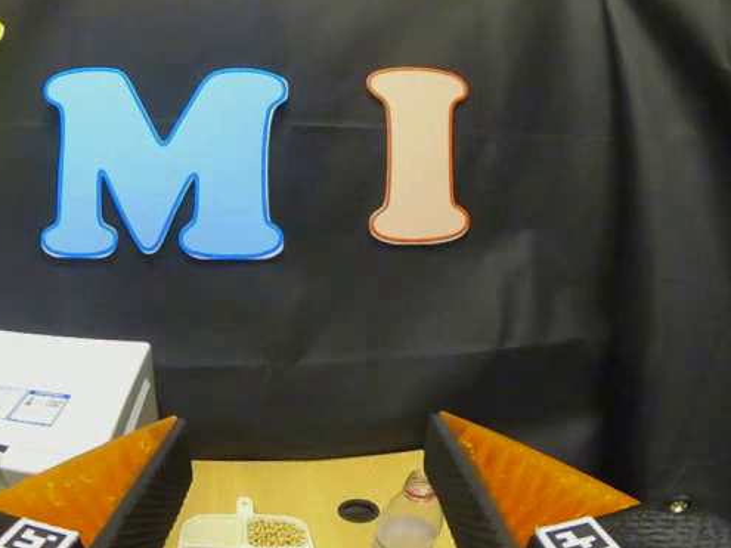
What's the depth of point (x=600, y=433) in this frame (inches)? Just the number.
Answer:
27.0
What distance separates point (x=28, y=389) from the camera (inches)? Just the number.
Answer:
14.1
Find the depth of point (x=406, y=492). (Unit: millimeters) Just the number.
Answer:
371
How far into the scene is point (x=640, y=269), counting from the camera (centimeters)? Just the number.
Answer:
61.2
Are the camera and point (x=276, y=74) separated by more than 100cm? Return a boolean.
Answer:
False
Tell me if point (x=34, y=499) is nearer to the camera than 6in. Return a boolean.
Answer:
True
